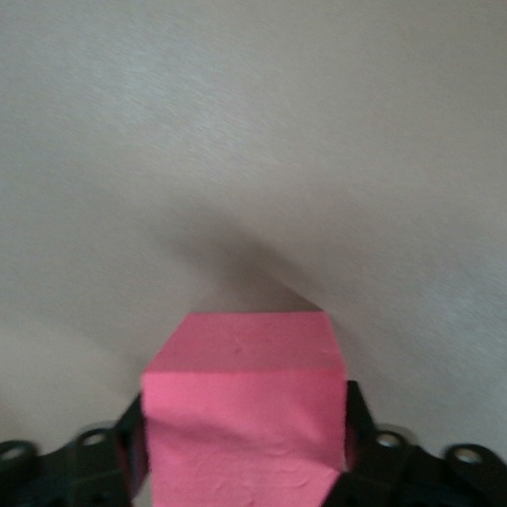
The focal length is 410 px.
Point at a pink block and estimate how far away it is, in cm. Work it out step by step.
Position in the image: (245, 388)
Edge pixels: (144, 409), (343, 409)
Span in pixels = 343 - 144 = 199 px
Physical span ~ 6.1 cm
Distance from the camera = focal length * physical span / span in pixels = 410 * 6.1 / 199 = 12.6 cm
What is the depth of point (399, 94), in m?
0.164
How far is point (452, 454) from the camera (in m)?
0.105
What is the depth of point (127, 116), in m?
0.166
